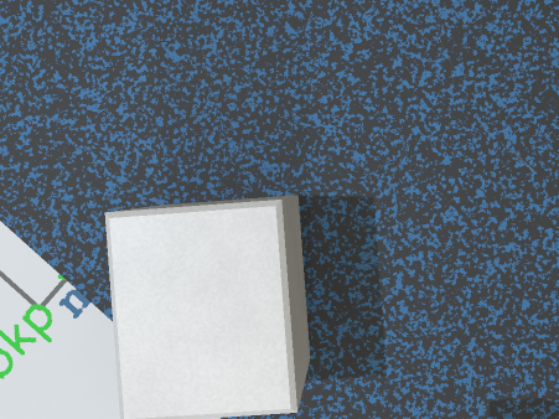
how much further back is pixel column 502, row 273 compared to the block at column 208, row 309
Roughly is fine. 0.05 meters
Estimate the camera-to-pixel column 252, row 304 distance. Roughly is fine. 0.18 meters
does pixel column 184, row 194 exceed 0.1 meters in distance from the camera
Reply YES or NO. YES
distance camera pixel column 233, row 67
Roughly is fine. 0.24 meters
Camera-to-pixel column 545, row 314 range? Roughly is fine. 0.23 meters
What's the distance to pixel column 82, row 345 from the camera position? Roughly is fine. 0.24 meters
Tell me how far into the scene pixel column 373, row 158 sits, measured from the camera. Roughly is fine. 0.23 meters
